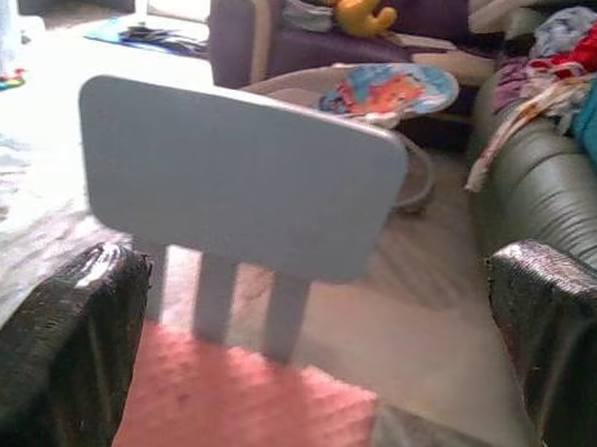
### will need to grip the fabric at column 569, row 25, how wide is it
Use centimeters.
It's about 17.4 centimeters across.

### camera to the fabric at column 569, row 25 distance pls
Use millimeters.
Around 1361 millimeters.

